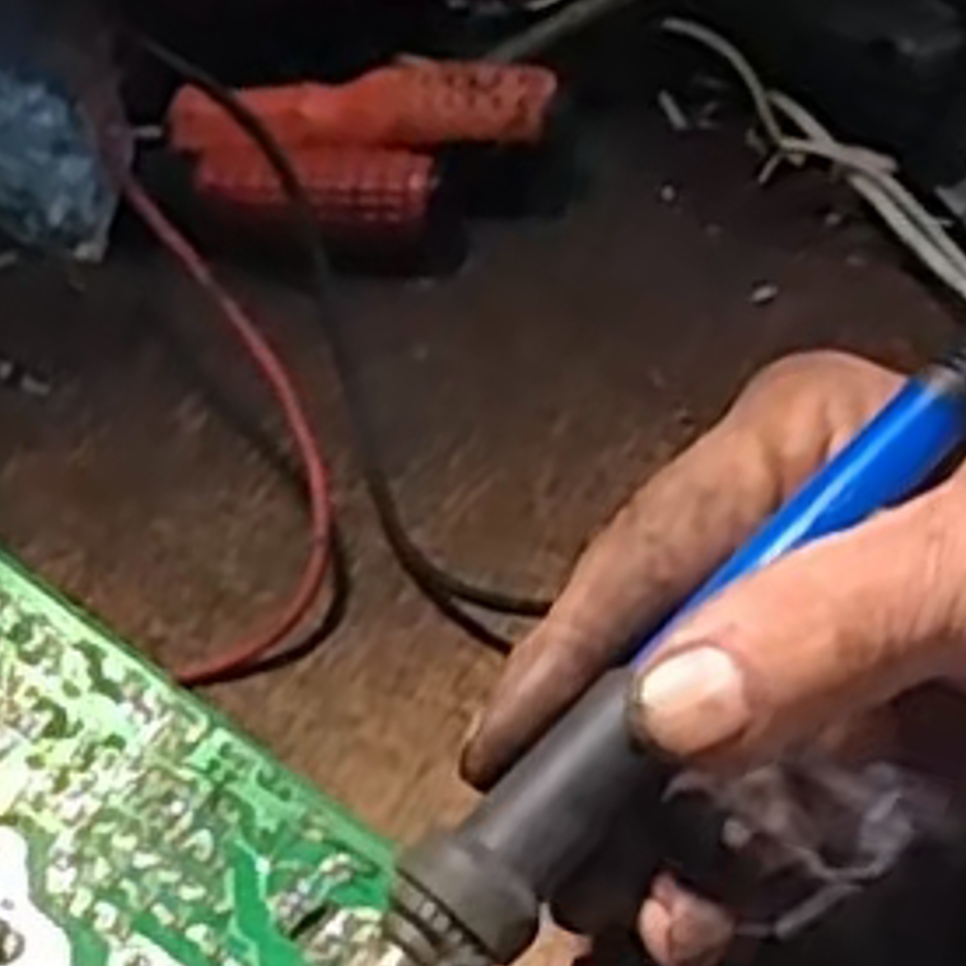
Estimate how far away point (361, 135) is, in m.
0.44
